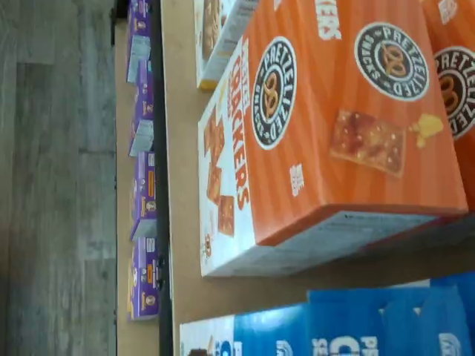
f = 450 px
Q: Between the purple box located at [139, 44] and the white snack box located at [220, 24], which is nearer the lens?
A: The white snack box
